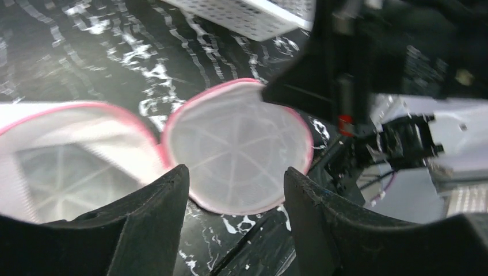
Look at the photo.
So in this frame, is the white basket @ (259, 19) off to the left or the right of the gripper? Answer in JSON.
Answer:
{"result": "right"}
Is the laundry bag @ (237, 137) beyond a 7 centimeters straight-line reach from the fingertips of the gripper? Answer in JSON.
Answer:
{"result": true}
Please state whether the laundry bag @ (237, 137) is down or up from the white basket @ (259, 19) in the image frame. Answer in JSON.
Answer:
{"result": "down"}
